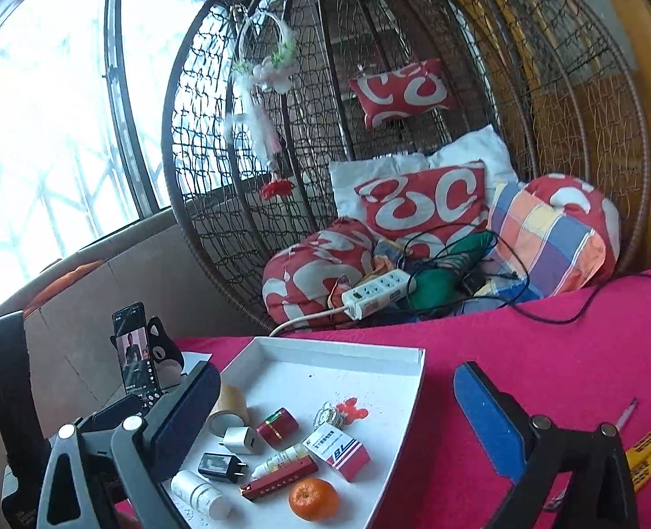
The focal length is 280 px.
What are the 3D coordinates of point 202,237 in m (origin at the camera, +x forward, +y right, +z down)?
(0.528, -0.249, -0.057)

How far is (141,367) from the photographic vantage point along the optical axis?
0.340 meters

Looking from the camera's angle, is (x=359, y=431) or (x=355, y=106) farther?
(x=355, y=106)

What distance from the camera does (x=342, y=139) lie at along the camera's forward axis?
2.889 feet

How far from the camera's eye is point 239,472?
0.729 ft

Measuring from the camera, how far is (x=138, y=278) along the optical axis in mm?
532

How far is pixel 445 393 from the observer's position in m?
0.251

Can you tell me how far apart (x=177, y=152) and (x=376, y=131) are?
651mm

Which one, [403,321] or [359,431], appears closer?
[359,431]

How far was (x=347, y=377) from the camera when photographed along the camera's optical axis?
12.72 inches

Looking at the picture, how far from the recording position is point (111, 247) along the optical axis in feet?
1.624

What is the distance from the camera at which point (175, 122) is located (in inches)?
19.30

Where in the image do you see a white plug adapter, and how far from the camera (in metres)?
[244,439], 0.241 metres

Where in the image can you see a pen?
[626, 412]

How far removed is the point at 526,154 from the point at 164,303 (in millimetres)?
1031

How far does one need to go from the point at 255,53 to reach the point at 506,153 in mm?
751

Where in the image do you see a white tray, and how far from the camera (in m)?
[385,351], 0.297 m

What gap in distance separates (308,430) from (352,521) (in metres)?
0.119

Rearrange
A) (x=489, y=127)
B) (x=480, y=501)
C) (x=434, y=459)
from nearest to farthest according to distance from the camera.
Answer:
(x=480, y=501) < (x=434, y=459) < (x=489, y=127)

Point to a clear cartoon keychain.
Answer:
(328, 414)

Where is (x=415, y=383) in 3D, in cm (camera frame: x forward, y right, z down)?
(27.8, 9.9, 13.1)
